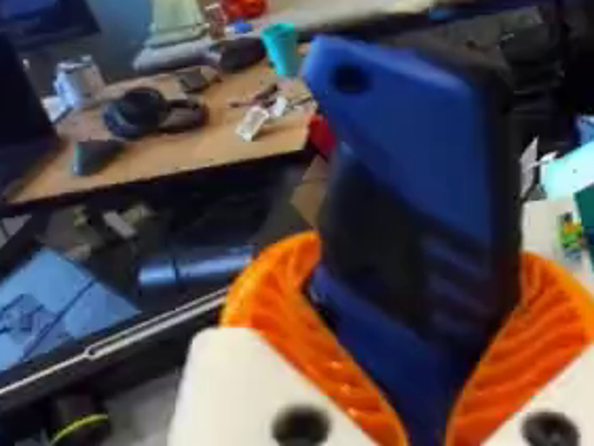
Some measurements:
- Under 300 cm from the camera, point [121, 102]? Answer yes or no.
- Yes
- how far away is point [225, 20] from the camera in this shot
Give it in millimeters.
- ~2311 mm
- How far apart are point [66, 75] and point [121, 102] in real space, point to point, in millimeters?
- ~289 mm
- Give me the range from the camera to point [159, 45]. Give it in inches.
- ~91.2 in
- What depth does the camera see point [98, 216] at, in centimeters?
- ~331.8 cm
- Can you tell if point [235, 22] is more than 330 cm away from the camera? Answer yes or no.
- No
